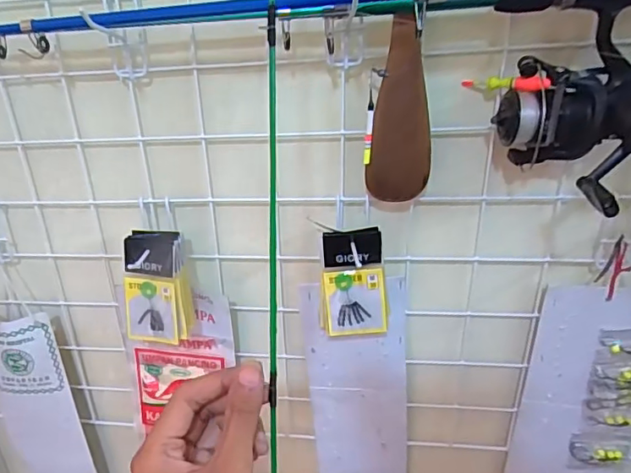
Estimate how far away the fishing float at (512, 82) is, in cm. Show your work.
Opposite edges: (461, 86), (551, 82)
Real size: about 6.6 cm
Apparent size = sqrt((551 - 461)^2 + (86 - 82)^2) = 90 px
Focal length: about 530 px
Distance = focal length * real size / apparent size = 530 * 6.6 / 90 = 38.9 cm
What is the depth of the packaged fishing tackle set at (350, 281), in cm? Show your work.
Opposite edges: (350, 230), (357, 335)
Real size: about 9.3 cm
Apparent size = sqrt((357 - 350)^2 + (335 - 230)^2) = 105 px
Distance = focal length * real size / apparent size = 530 * 9.3 / 105 = 46.9 cm
